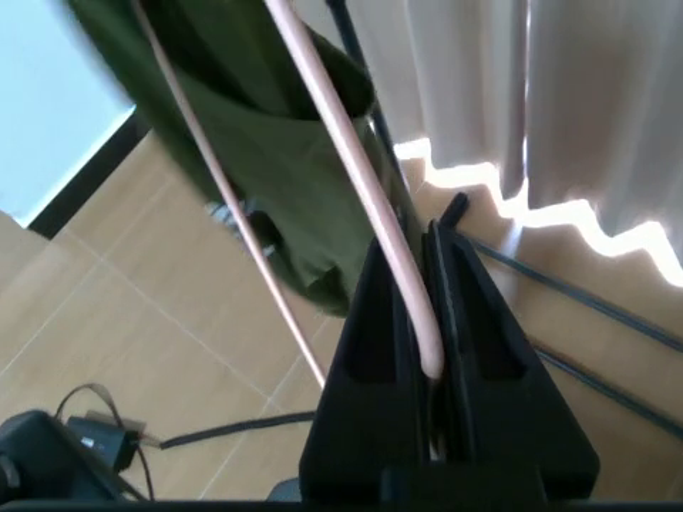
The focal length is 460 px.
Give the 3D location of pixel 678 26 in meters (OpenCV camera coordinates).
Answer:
(0.415, -0.284, 0.531)

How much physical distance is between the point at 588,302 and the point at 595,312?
0.03m

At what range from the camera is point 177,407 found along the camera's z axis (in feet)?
4.33

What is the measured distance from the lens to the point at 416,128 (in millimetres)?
1037

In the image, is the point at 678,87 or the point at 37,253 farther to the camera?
the point at 37,253

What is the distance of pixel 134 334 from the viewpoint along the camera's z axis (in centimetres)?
146.9

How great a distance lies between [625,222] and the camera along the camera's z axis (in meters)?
0.94

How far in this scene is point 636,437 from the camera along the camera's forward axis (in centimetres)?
85.5

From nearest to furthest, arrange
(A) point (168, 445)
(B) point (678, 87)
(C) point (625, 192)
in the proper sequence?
(B) point (678, 87)
(C) point (625, 192)
(A) point (168, 445)

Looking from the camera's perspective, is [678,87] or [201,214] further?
[201,214]

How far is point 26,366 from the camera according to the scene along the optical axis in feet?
5.20

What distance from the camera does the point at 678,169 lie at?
0.74 m

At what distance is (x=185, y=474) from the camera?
4.045 feet

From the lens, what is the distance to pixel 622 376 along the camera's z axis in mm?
909

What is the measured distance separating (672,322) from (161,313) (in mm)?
1354

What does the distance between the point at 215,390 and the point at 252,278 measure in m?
0.32

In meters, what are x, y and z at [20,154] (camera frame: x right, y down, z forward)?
(-1.056, -0.337, 1.628)

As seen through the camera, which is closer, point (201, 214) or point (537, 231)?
point (537, 231)

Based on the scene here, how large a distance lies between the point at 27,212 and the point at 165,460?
107.2cm

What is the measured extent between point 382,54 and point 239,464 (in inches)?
39.74

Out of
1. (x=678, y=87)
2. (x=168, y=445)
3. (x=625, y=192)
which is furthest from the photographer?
(x=168, y=445)

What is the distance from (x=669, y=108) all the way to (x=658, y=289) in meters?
0.47

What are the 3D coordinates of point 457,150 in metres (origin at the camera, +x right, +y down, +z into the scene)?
(0.267, -0.242, 1.045)
